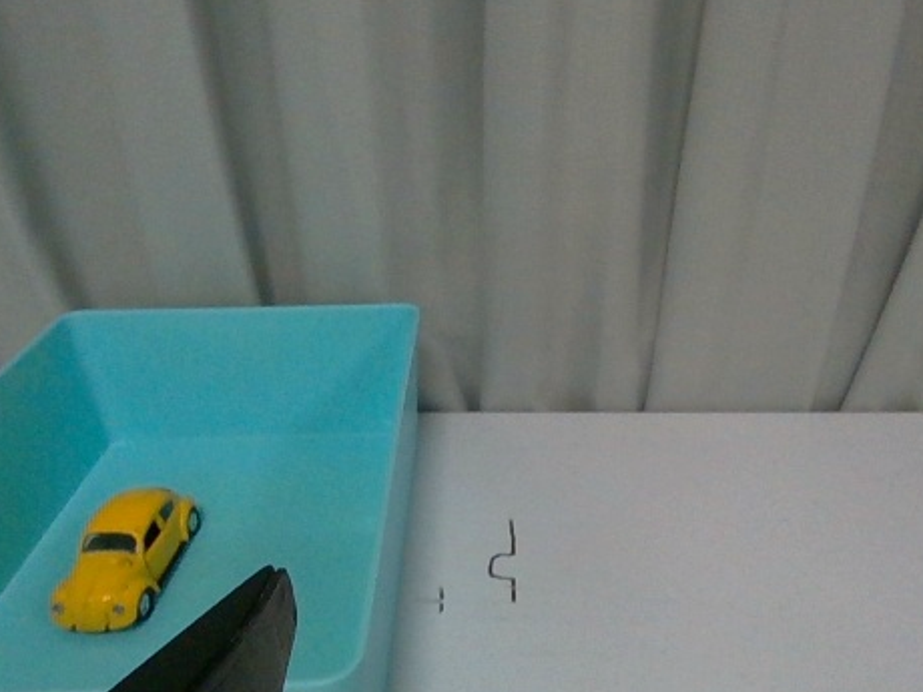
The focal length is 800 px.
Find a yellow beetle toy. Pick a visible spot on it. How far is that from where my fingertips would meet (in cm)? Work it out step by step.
Where the fingertips would meet: at (601, 573), depth ≈ 10.2 cm
Yellow beetle toy: at (127, 556), depth ≈ 41.5 cm
Ahead = object depth - fingertip depth = 41.5 - 10.2 = 31.3 cm
Right of the fingertips ≈ -21.9 cm
Down from the fingertips ≈ 5.8 cm
Total distance = √(ahead² + right² + down²) = √(31.3² + (-21.9)² + 5.8²) = 38.6 cm
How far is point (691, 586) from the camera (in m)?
0.458
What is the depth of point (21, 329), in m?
0.537
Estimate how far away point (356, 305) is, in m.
0.504
